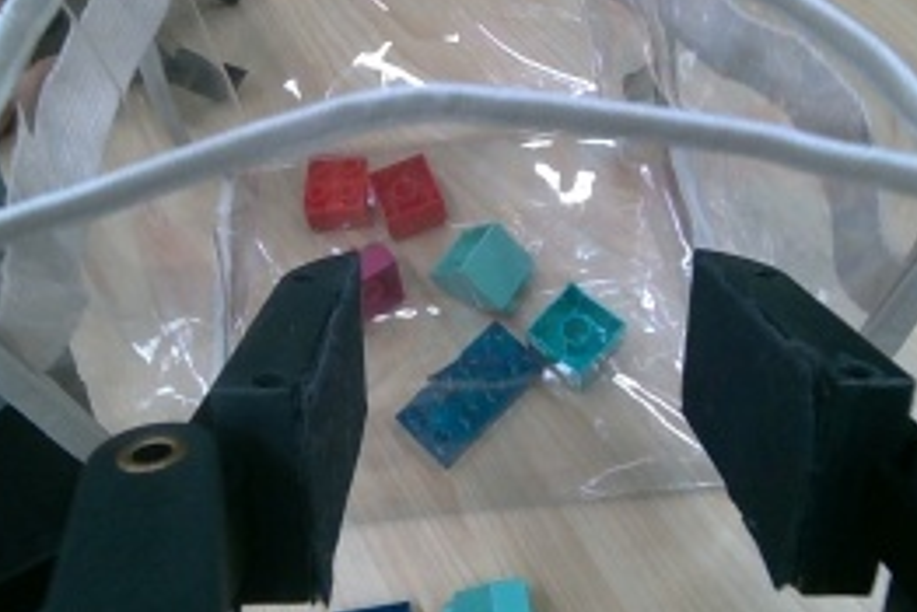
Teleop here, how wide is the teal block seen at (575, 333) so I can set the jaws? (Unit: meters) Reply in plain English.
A grasp on the teal block seen at (575, 333) requires a jaw opening of about 0.032 meters.
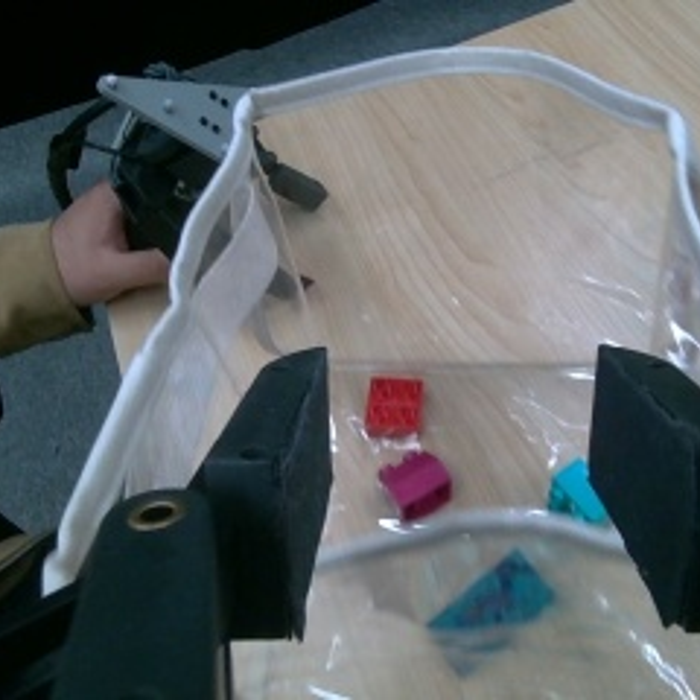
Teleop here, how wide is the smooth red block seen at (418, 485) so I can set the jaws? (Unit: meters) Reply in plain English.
A grasp on the smooth red block seen at (418, 485) requires a jaw opening of about 0.032 meters.
